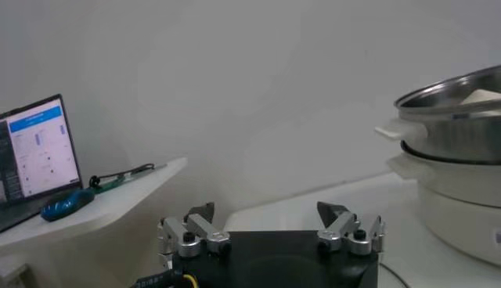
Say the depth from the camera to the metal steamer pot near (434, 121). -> 32 cm
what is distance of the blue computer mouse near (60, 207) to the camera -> 42 cm
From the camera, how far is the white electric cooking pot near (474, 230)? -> 33 cm
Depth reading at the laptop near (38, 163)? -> 67 cm
